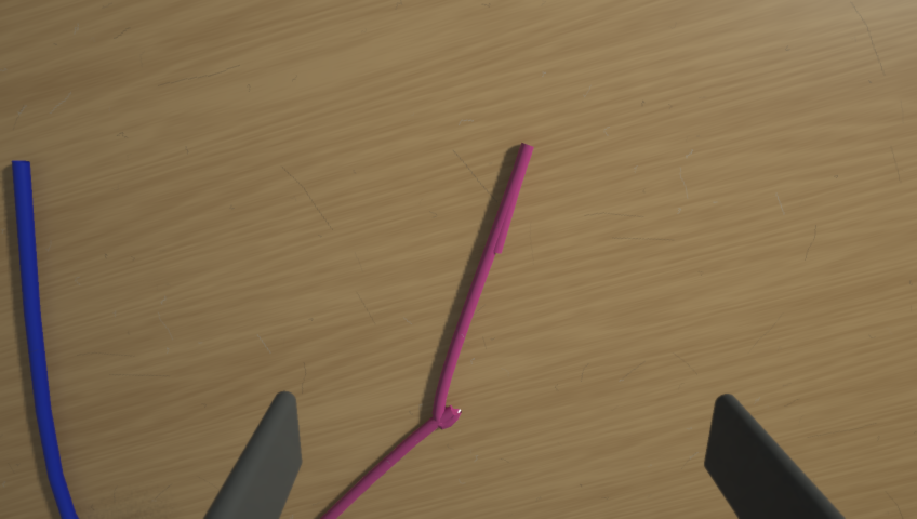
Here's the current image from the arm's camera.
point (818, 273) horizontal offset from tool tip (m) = 0.141 right
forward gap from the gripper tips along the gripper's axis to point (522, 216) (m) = 0.118
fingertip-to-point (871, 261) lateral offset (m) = 0.162 right
